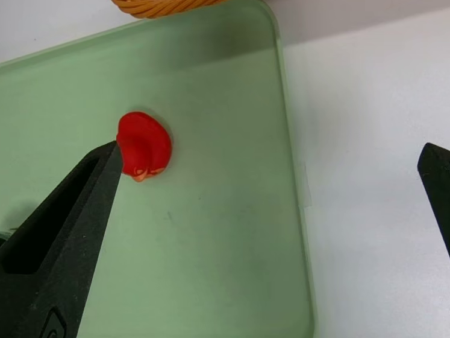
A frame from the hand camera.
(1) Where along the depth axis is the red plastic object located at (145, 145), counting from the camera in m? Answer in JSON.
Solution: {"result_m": 0.29}
